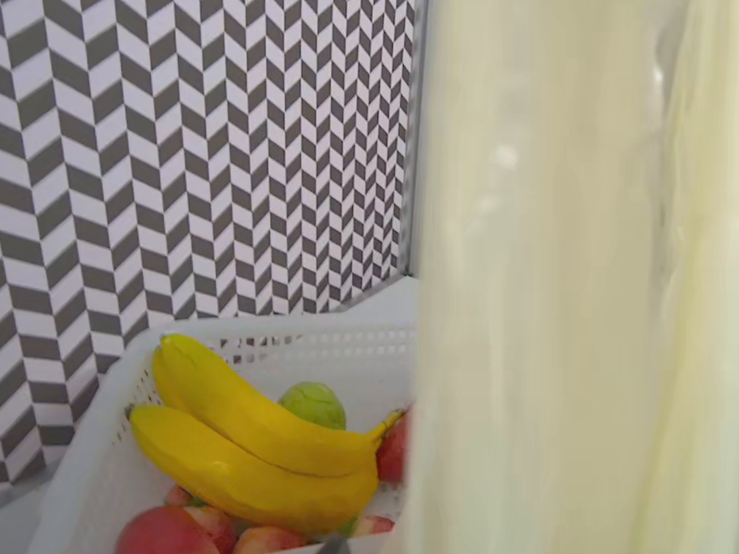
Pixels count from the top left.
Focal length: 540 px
Does the camera see the spot at (224, 551) from a shorter distance than the spot at (59, 255)?
A. Yes
B. No
A. Yes
Calculate the distance from the spot at (224, 551) to the spot at (14, 130).
A. 576 mm
B. 173 mm
C. 316 mm
C. 316 mm
Assess if the spot at (300, 241) is at a larger distance from the camera than the spot at (109, 194).
A. Yes
B. No
A. Yes
The spot at (227, 474) is how far from the camera?
A. 197 mm
B. 423 mm
C. 289 mm
D. 134 mm
B. 423 mm
What depth would a depth sensor at the camera report for the spot at (14, 130)?
A. 1037 mm
B. 471 mm
B. 471 mm
